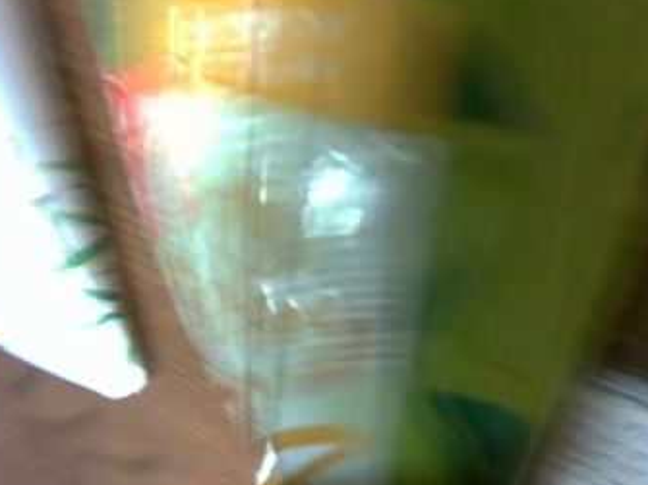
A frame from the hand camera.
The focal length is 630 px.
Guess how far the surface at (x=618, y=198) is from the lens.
Approximately 8 cm

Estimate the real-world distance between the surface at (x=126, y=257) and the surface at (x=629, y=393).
Approximately 12 cm

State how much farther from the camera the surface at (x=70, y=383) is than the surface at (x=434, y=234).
Approximately 14 cm

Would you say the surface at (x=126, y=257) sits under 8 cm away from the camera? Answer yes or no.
No

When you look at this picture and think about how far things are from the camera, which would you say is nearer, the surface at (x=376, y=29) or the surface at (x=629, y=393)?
The surface at (x=376, y=29)

